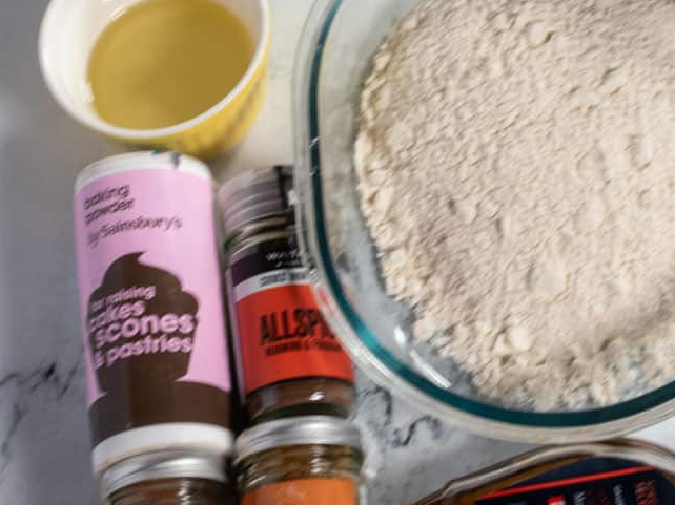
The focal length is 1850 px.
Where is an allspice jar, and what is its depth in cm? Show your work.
Location: (279, 304)
Opposite edges: (246, 174), (304, 414)
Apparent span = sqrt((304 - 246)**2 + (414 - 174)**2) = 247 px
Physical span ~ 8.6 cm
Distance from the camera = focal length * physical span / apparent span = 1850 * 8.6 / 247 = 64.4 cm
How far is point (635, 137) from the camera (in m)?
0.641
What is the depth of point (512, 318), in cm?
63.4
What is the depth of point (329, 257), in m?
0.641
